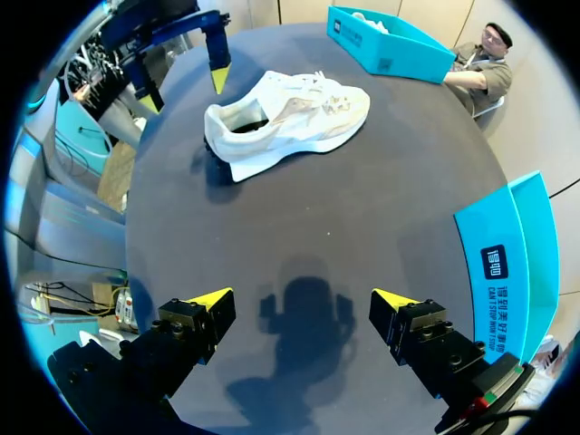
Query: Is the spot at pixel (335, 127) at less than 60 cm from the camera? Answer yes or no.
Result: Yes.
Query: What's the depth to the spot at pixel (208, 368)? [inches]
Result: About 8.5 in.
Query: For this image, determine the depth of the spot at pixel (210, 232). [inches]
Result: About 10.7 in.
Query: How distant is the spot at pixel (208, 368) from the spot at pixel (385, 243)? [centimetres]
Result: About 35.0 cm.
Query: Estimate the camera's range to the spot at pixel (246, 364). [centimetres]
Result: About 22.1 cm.
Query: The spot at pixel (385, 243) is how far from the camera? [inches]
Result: About 10.5 in.
